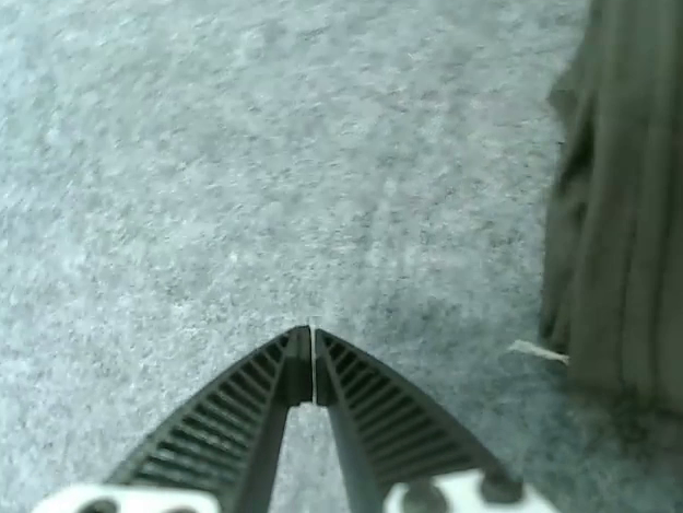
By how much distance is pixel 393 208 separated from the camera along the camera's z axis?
0.548 feet

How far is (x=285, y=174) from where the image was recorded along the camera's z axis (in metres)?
0.18

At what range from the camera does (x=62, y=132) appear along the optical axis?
0.20 metres

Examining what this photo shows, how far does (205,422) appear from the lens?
0.307ft

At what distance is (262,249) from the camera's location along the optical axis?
17.4 centimetres

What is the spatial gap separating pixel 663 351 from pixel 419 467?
0.09m

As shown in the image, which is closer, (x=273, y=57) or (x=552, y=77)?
(x=552, y=77)

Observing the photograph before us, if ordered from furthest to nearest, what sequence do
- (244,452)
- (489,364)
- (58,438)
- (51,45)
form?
(51,45), (58,438), (489,364), (244,452)

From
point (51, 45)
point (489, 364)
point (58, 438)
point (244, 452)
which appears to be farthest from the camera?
point (51, 45)

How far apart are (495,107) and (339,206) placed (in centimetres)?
6.2

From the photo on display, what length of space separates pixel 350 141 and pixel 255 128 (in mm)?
37

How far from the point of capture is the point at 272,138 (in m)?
0.18

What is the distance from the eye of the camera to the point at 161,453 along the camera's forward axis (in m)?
0.09

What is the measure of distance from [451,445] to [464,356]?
69 millimetres

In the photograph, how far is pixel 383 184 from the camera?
16.9cm

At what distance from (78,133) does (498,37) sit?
0.549 feet

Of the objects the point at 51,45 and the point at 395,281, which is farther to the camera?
the point at 51,45

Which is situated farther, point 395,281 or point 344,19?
point 344,19

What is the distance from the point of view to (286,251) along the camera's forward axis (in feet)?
0.56

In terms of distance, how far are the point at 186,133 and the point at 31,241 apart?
0.08 m

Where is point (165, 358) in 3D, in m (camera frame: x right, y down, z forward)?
(-0.062, 0.036, 0.173)

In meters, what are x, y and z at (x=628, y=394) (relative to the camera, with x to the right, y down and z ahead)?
(0.080, 0.038, 0.138)

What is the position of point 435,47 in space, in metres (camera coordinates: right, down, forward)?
(0.033, -0.074, 0.175)
